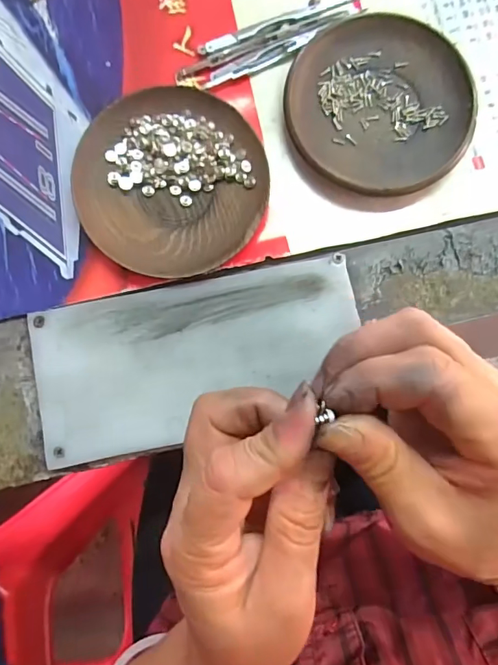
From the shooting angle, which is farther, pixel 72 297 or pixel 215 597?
pixel 72 297

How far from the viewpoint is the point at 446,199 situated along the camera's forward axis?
286mm

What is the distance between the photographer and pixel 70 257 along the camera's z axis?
0.29m

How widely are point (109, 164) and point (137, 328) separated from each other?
102mm

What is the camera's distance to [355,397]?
0.15 m

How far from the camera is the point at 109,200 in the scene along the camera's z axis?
0.28 meters

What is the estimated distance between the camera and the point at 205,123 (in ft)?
0.94

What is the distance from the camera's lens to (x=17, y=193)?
0.29m

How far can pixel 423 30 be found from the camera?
0.29m

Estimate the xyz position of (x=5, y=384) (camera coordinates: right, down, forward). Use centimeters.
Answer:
(-14.9, 3.2, 28.4)

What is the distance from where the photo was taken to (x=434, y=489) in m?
0.16

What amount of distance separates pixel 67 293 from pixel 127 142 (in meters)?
0.10

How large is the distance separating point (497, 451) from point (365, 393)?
4.4 cm

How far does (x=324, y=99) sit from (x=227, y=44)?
0.07 meters

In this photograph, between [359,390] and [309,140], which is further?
[309,140]

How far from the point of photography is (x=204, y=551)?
160 millimetres

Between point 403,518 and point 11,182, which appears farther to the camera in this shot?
point 11,182

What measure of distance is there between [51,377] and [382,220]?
0.733ft

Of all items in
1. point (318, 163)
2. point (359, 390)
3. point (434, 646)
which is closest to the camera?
point (359, 390)

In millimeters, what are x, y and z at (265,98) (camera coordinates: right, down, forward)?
(11, -150, 297)

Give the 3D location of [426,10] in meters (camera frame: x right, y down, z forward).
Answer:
(0.117, -0.212, 0.305)

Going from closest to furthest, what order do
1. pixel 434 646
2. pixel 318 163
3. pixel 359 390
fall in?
pixel 359 390, pixel 434 646, pixel 318 163

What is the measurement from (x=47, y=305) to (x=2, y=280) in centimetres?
3.4
